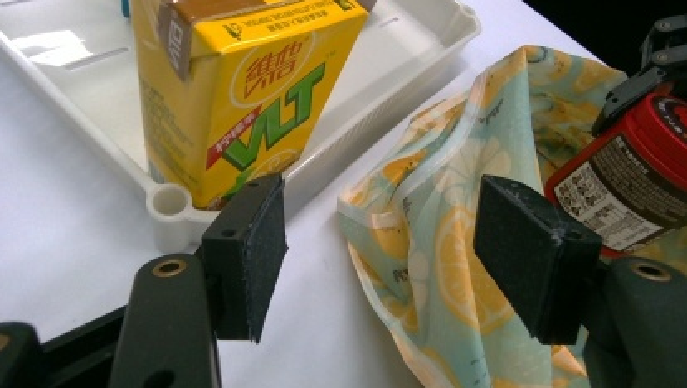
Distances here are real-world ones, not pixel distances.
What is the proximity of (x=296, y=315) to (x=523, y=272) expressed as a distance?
0.399ft

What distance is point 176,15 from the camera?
0.302 ft

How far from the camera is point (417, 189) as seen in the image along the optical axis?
0.162 meters

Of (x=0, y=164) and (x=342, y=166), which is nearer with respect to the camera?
(x=0, y=164)

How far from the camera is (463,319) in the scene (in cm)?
13.0

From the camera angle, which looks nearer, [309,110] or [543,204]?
[543,204]

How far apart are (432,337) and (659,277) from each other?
9.1 centimetres

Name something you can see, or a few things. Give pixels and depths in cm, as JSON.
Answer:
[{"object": "bag", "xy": [442, 221], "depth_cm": 14.9}, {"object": "yellow drink carton", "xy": [243, 88], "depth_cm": 10.9}, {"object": "tub", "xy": [633, 171], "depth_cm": 18.0}, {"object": "white tray", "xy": [77, 88], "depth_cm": 19.0}]

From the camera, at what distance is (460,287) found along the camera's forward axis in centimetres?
13.4

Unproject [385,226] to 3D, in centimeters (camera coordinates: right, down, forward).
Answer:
(2.0, 1.6, 17.4)

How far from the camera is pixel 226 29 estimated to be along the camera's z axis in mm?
94

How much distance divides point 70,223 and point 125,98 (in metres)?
0.075

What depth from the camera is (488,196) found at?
93mm

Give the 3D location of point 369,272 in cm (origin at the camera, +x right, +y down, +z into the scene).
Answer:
(1.3, 4.1, 18.6)

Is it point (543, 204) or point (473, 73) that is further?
point (473, 73)

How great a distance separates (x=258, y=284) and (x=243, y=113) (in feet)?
0.215

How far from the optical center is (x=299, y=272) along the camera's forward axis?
186mm

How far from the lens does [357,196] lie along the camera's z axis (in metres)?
0.203
